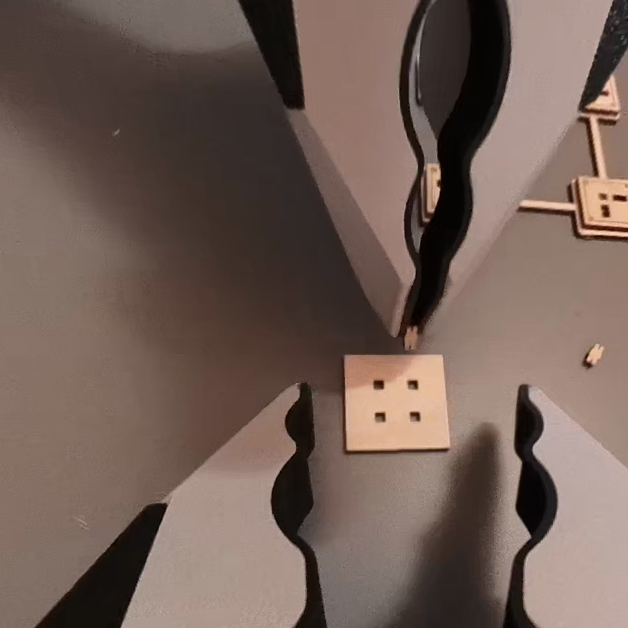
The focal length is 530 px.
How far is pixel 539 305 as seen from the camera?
181 mm

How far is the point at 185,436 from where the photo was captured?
162 millimetres

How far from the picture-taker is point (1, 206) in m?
0.207

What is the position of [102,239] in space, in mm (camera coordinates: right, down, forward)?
(-66, -20, 200)

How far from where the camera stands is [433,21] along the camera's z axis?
0.154 metres

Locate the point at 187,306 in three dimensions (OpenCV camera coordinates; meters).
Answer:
(-0.038, 0.000, 0.185)

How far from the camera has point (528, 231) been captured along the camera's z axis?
19.7 cm

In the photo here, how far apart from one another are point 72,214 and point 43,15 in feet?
0.307

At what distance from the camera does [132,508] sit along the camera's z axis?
0.497 feet

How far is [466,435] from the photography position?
157 millimetres

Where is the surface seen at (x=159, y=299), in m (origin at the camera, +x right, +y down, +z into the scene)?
(-0.047, -0.001, 0.187)

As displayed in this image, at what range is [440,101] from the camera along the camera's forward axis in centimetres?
14.8

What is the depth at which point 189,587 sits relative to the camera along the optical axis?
0.073 meters
